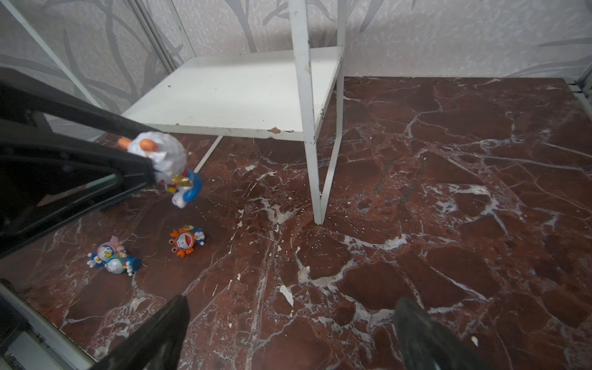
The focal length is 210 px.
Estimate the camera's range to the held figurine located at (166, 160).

11.2 centimeters

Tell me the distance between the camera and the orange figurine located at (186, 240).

32.3 centimeters

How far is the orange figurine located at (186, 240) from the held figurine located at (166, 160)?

24.7 centimeters

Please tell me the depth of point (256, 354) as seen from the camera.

23.9 centimeters

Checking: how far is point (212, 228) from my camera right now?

35.6 centimeters

